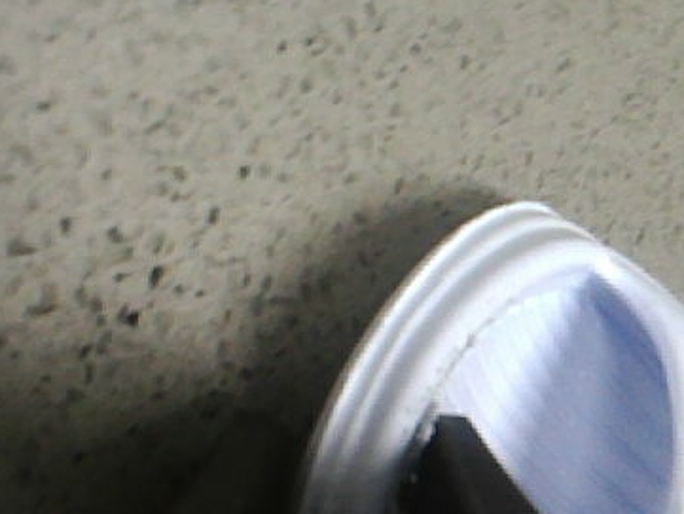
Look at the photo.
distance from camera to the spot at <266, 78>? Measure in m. 0.134 metres
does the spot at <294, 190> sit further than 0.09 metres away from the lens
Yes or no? Yes
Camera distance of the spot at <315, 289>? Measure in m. 0.140 metres
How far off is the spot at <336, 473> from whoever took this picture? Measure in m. 0.106 metres
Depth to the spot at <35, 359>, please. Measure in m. 0.110 metres
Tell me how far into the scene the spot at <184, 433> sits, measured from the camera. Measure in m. 0.124 metres
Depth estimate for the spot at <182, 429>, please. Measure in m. 0.124 metres
